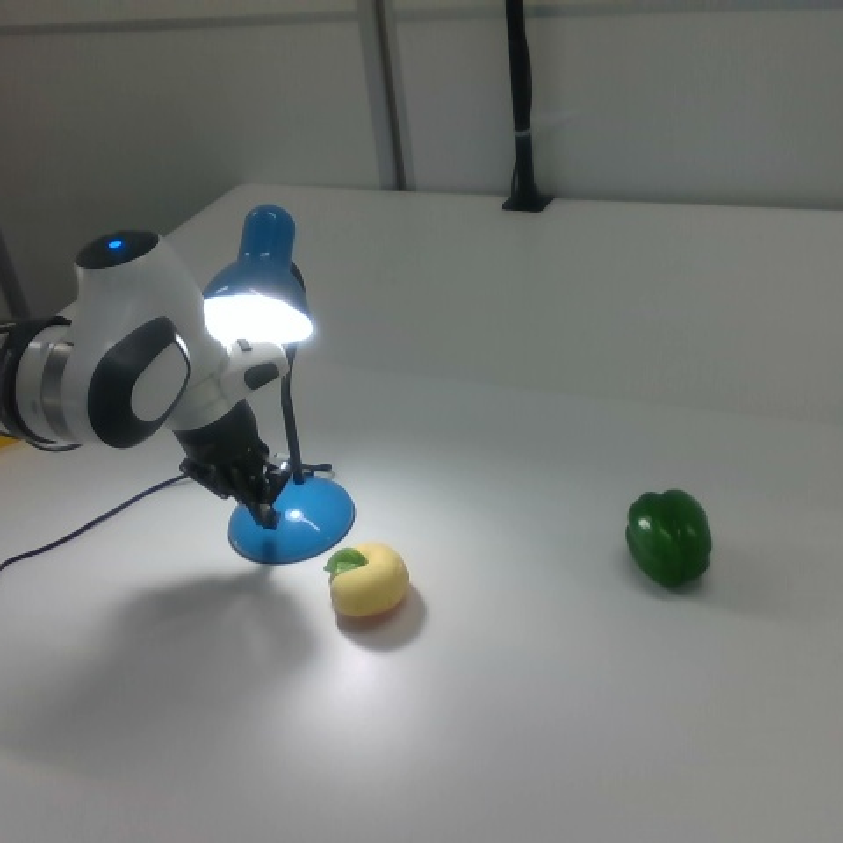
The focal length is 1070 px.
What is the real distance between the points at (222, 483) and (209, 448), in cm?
8.1
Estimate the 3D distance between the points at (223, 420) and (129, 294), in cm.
17.2
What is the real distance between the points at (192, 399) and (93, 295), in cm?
13.5
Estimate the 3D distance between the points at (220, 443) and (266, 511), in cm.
13.1
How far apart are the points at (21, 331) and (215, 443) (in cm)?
19.9
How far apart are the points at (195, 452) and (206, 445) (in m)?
0.016
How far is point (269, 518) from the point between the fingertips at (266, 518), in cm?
1.8
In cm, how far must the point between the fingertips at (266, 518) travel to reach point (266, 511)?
2.7
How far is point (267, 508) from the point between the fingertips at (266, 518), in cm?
2.9
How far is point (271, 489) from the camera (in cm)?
104.0
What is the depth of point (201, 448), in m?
0.983
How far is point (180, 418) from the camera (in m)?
0.946
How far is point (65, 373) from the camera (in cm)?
82.2
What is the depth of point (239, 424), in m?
0.987
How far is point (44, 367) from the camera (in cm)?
83.2
